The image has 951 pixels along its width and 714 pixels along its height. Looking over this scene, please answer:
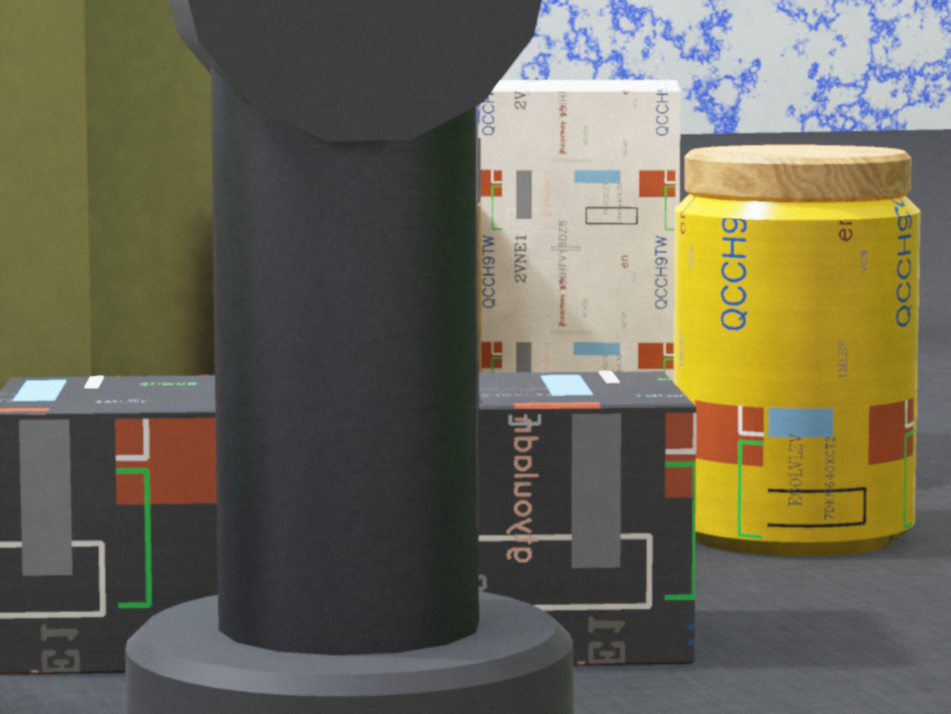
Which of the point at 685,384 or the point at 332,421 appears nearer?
the point at 332,421

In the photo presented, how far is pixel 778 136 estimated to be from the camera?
11.900 feet

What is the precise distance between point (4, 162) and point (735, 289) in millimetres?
243

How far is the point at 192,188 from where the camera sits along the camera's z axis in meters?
1.038

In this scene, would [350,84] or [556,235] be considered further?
[556,235]

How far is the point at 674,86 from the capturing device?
1.091m

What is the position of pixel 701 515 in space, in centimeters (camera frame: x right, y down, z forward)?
(7.6, 5.3, 96.2)

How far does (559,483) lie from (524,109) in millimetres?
306

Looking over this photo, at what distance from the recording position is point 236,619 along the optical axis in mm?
674

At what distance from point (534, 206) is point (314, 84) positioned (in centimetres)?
44.7

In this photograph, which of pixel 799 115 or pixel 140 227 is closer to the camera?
pixel 140 227

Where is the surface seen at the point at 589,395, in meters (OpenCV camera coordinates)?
(0.032, 0.011, 0.809)

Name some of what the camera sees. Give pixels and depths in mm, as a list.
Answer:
- jar (799, 345): 937 mm

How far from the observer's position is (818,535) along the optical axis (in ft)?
3.102

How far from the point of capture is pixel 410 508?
0.662 metres

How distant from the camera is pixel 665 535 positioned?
0.795 m

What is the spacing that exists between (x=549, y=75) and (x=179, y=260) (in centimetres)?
263.9

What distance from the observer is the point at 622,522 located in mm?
794
